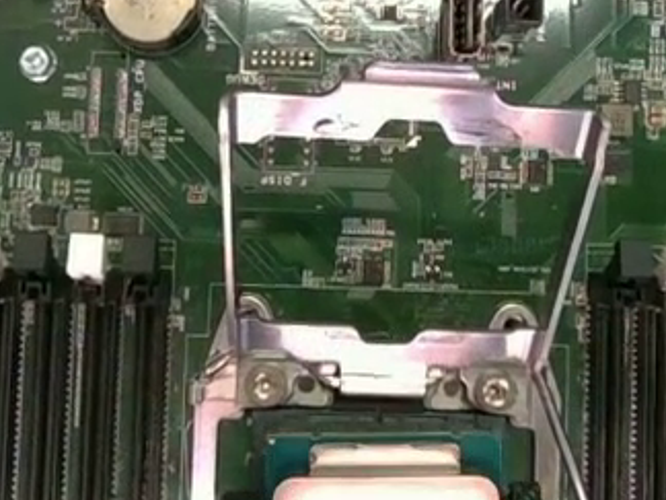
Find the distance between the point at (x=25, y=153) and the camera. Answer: The camera is separated from the point at (x=25, y=153) by 17.0 cm.
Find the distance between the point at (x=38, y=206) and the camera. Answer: The camera is separated from the point at (x=38, y=206) by 17.0 cm.
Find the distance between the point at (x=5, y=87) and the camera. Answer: The camera is separated from the point at (x=5, y=87) by 17.0 cm.
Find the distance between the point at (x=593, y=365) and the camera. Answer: The camera is separated from the point at (x=593, y=365) by 17.1 cm.
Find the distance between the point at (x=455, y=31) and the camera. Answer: The camera is separated from the point at (x=455, y=31) by 16.3 cm.
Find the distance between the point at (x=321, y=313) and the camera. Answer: The camera is separated from the point at (x=321, y=313) by 17.2 cm.
